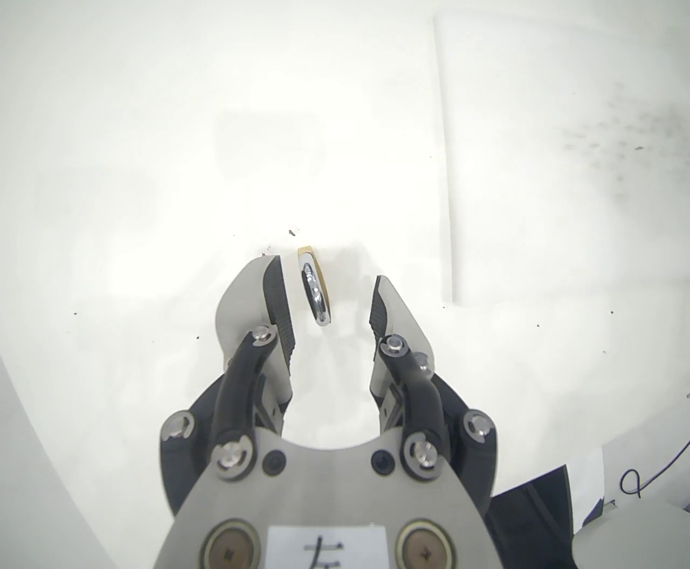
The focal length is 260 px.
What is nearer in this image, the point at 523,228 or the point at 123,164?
the point at 123,164

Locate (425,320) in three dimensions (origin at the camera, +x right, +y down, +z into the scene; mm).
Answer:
(66, 25, 187)

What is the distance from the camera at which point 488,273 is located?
18.6 centimetres

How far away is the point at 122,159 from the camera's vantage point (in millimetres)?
159

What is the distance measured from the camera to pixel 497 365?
19.6cm

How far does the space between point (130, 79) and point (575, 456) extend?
46.2 centimetres

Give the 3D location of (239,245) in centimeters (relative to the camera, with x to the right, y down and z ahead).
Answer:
(-6.4, -2.7, 17.1)

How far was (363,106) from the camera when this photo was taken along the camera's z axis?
0.166 meters

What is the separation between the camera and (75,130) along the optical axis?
15.4cm

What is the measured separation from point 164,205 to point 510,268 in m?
0.245

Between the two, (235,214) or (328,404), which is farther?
(328,404)

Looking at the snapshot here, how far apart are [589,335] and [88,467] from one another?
415 mm

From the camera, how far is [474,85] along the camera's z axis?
0.169 metres

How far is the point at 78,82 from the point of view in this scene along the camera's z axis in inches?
5.93

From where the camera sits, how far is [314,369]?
0.185 meters

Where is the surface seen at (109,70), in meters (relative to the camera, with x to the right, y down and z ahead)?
(-0.148, -0.141, 0.152)

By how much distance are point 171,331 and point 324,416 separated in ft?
0.410

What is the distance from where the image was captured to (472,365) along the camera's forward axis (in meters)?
0.195

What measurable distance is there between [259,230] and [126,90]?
4.89 inches

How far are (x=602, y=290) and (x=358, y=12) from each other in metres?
0.277
